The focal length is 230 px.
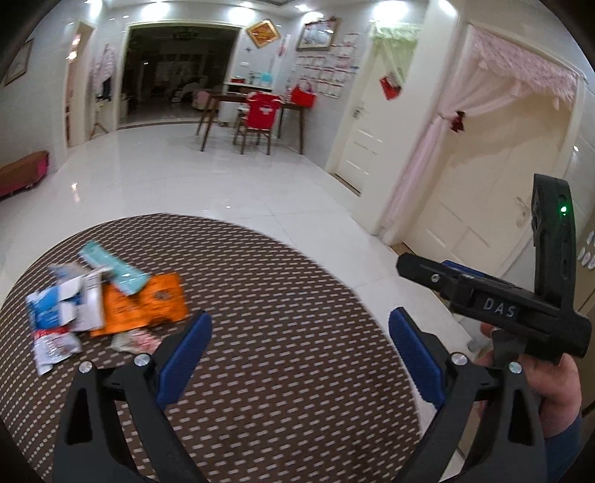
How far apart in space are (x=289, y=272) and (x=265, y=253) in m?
0.04

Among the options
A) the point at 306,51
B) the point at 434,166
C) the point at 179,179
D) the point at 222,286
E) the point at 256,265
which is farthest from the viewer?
the point at 306,51

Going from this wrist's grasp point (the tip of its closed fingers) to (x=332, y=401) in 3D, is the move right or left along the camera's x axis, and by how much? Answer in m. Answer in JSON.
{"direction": "right", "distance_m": 0.029}

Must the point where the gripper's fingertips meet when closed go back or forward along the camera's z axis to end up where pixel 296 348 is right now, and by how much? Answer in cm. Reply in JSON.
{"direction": "forward", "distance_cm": 7.7}

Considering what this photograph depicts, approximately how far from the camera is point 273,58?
321.3 cm

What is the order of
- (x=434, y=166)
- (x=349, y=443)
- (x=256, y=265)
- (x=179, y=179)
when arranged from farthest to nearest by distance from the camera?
(x=179, y=179) → (x=434, y=166) → (x=256, y=265) → (x=349, y=443)

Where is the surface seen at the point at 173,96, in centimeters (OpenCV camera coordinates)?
(-279.6, -337.7, 367.5)

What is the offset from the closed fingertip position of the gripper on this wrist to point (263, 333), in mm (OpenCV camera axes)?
(-35, 47, 81)

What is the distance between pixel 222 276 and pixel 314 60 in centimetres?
360.1

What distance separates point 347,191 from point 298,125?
1.42 m

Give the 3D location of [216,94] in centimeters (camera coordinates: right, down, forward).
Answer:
(-106.5, -196.4, 228.9)

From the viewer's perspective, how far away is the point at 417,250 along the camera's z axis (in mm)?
1809

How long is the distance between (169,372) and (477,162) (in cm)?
186.5

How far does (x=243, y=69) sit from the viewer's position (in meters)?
3.20

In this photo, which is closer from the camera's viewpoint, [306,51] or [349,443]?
[349,443]

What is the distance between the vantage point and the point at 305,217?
181.3 centimetres

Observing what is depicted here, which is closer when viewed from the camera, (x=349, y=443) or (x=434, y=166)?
(x=349, y=443)

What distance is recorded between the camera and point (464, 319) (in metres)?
1.29

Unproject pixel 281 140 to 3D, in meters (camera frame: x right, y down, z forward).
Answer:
(-0.318, -1.833, 3.549)

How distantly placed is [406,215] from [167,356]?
73.65 inches

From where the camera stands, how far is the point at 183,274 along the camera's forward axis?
0.23 metres

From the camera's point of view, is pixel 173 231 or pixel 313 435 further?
pixel 173 231

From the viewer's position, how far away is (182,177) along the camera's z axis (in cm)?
182.2

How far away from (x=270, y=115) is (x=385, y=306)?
239.4 centimetres

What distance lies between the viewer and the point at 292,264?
0.30m

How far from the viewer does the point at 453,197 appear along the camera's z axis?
4.739 ft

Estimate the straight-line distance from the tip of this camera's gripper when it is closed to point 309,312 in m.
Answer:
0.12
